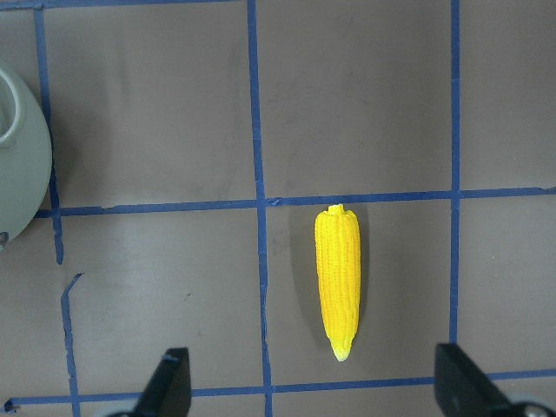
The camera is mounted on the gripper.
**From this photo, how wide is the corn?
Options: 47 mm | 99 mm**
47 mm

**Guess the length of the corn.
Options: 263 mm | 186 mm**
186 mm

